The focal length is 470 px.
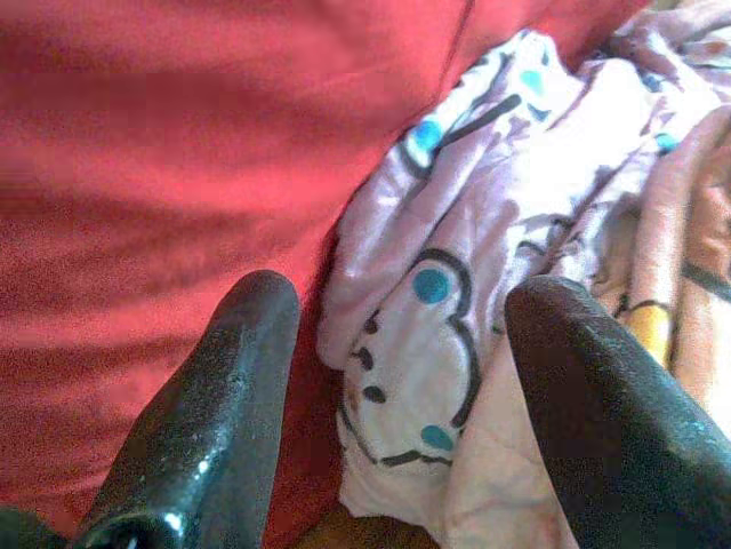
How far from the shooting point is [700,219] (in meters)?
0.293

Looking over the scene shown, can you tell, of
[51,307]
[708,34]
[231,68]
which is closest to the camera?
[231,68]

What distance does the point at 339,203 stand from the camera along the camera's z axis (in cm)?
28.0

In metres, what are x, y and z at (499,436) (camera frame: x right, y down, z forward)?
(0.089, 0.110, 0.310)

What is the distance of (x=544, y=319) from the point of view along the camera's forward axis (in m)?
0.086

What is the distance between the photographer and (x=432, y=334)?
330mm

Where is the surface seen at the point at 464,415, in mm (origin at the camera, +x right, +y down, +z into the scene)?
(69, 102, 330)

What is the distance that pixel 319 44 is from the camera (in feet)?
0.423

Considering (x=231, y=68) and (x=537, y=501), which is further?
(x=537, y=501)

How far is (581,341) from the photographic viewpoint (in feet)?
0.241

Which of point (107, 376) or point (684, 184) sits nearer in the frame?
point (107, 376)

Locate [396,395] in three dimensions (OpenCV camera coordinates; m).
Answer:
(0.022, 0.095, 0.358)

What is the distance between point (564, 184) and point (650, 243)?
2.72 inches

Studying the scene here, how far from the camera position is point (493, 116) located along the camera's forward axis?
0.321 metres

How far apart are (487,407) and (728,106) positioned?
273 millimetres

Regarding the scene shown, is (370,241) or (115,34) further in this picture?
(370,241)

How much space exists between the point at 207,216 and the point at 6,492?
0.208m

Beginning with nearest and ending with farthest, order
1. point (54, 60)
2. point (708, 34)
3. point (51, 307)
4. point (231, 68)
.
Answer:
point (54, 60) < point (231, 68) < point (51, 307) < point (708, 34)

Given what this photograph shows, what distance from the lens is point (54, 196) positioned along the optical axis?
0.104 meters

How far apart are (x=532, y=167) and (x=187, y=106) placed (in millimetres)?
269

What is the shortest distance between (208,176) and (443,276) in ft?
0.700

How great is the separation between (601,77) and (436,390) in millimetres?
326

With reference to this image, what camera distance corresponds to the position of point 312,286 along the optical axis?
1.117 ft
